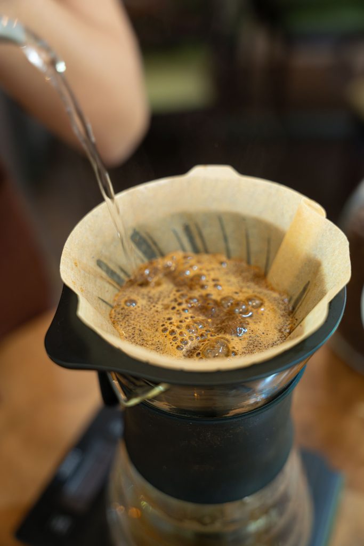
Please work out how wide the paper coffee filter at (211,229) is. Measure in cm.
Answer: 11.5 cm
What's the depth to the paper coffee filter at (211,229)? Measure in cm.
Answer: 33.9 cm
